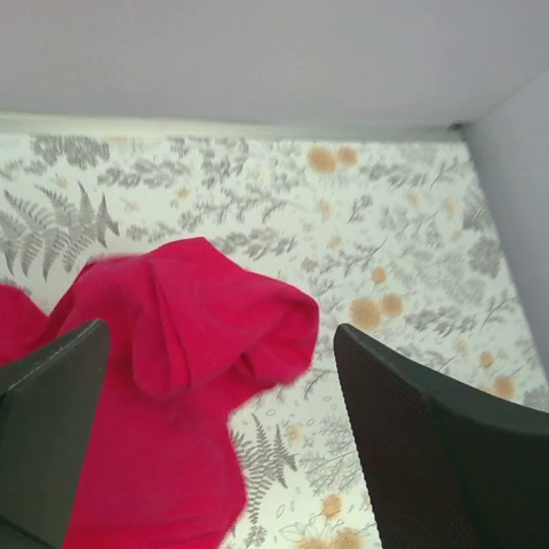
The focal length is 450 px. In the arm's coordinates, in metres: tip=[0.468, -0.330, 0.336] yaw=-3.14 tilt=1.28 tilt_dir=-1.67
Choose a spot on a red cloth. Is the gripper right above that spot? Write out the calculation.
Red cloth: pixel (151, 460)
Where the gripper would land: (120, 411)
Gap right in the image ≈ 0.031 m
Gap up in the image ≈ -0.041 m
Image right, in the arm's axes = (cos(yaw), sin(yaw)) = (cos(-3.14), sin(-3.14)) = (-1.000, -0.002)
Image up, in the arm's axes = (-sin(yaw), cos(yaw)) = (0.002, -1.000)
Move = gap right × image right + gap up × image up = 0.031 × (-1.000, -0.002) + (-0.041) × (0.002, -1.000) = (-0.031, 0.041) m
New position = tip + move = (0.468, -0.330) + (-0.031, 0.041) = (0.437, -0.289) m
Length of the move = √((-0.031)² + 0.041²) = 0.051 m
Lined up (within 0.02 m)? 0.051 ≥ 0.02, so no
